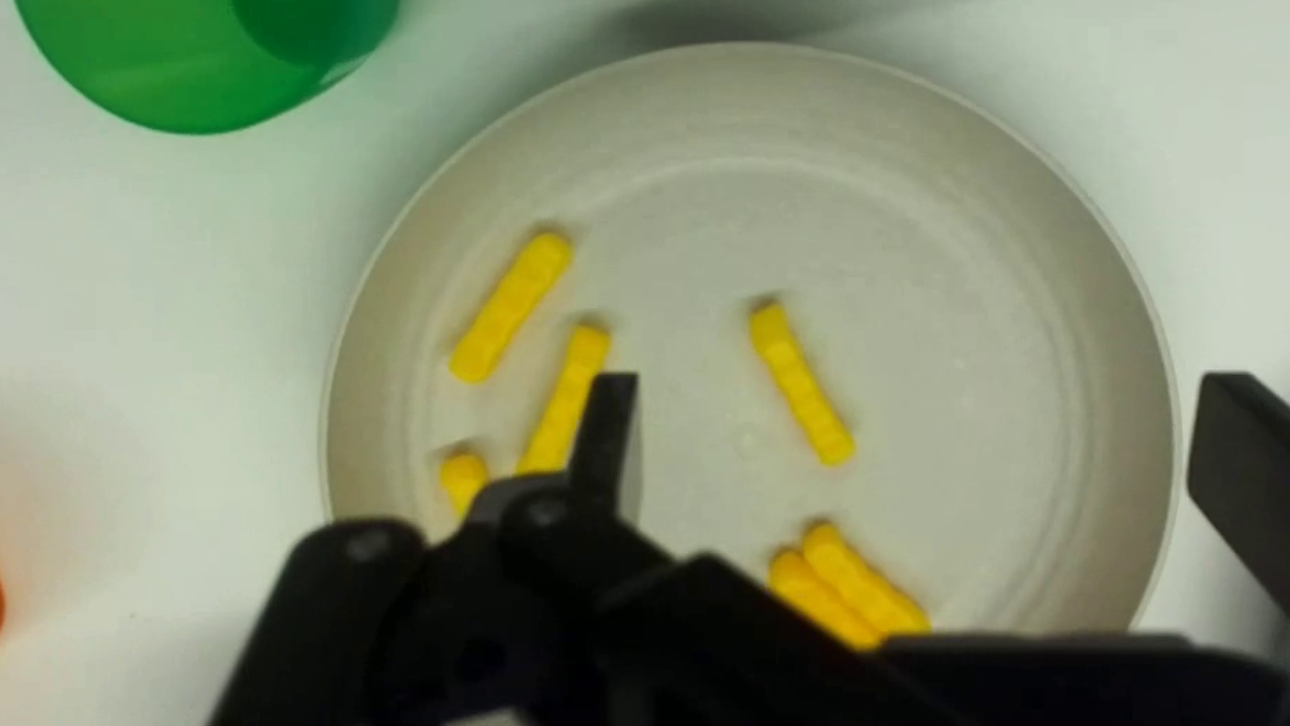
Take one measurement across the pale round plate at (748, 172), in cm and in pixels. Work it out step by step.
True span ≈ 22.9 cm
Edges: (381, 249), (1173, 393)
Apparent span = √((1173 − 381)² + (393 − 249)²) = 805 px
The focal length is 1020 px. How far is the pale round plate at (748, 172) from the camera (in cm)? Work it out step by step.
Distance from the camera = focal length × true span ÷ apparent span = 1020 × 22.9 ÷ 805 = 29.0 cm
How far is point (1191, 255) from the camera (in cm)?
31.7
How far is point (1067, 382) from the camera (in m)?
0.316
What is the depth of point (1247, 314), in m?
0.320
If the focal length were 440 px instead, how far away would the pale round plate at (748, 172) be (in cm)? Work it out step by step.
Distance from the camera = focal length × true span ÷ apparent span = 440 × 22.9 ÷ 805 = 12.5 cm
